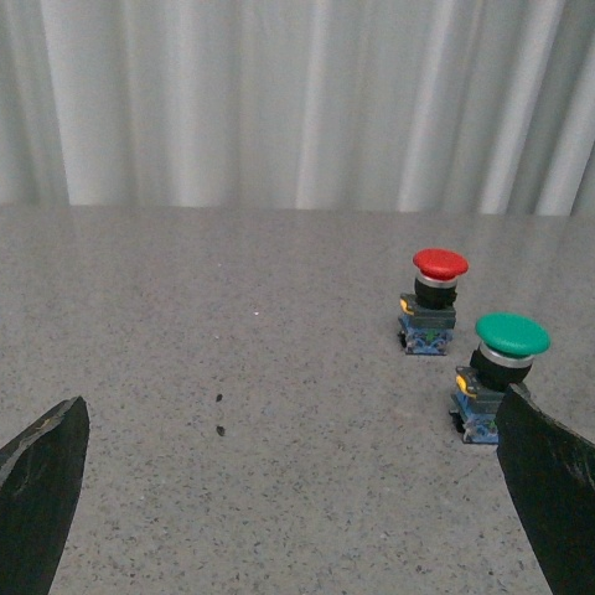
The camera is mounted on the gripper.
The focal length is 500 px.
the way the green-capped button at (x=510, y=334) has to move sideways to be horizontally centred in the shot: left.
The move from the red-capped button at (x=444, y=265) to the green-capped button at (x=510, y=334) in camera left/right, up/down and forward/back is 1 cm to the right, 4 cm down and 8 cm back.
